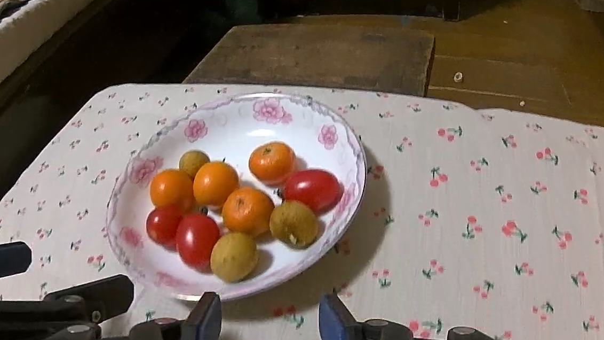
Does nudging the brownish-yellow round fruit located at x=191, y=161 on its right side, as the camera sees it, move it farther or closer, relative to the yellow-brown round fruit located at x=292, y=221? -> farther
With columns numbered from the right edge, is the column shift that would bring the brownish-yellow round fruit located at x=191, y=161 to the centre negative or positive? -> negative
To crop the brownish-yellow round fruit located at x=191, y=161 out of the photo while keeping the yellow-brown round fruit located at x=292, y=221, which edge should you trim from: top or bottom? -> top
